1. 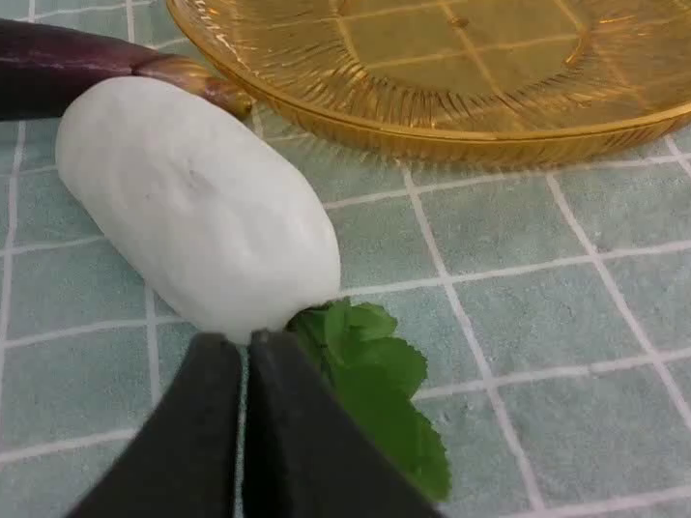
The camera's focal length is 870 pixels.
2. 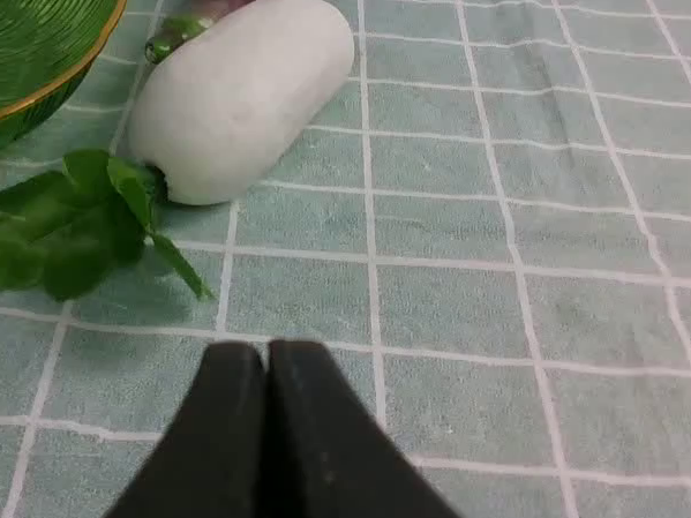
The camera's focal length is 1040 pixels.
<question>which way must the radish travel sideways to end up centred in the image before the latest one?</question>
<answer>right</answer>
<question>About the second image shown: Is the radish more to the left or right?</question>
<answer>left</answer>
